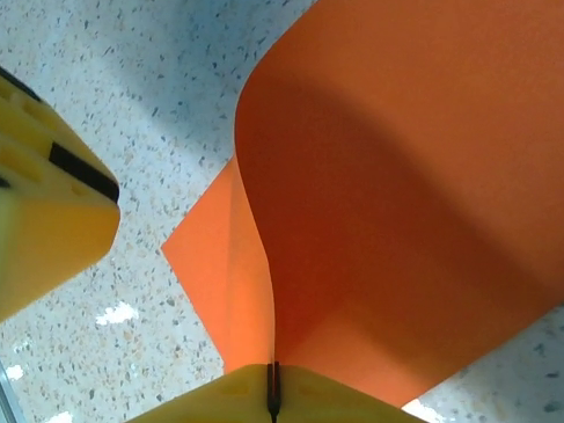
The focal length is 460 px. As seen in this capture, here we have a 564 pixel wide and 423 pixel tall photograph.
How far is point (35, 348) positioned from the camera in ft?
0.780

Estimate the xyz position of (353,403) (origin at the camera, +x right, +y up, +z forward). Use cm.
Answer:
(1.1, -3.1, 7.2)

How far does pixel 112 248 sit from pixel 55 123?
87 mm

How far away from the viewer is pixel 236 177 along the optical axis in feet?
0.519

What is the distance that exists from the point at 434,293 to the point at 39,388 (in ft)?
0.714

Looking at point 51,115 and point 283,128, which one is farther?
point 283,128

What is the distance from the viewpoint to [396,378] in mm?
121

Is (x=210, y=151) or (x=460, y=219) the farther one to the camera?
(x=210, y=151)

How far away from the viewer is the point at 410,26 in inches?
4.88

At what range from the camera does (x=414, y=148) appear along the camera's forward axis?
4.79 inches

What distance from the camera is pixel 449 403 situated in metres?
0.115

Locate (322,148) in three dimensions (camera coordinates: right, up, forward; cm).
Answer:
(1.2, 1.9, 13.8)

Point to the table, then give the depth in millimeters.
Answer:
(529,373), 105 millimeters

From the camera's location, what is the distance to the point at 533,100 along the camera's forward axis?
0.106 meters

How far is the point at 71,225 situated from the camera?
0.328 ft

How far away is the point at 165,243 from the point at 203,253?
0.022 m

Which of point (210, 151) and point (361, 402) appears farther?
point (210, 151)

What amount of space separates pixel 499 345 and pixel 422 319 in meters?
0.019
